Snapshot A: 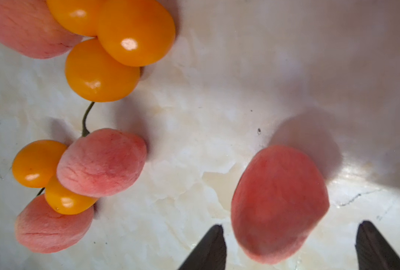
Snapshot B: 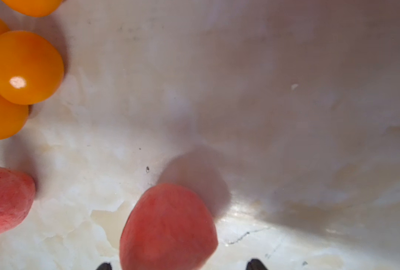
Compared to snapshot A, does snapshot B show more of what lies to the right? yes
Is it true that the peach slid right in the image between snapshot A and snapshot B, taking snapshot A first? no
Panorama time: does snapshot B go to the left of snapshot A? no
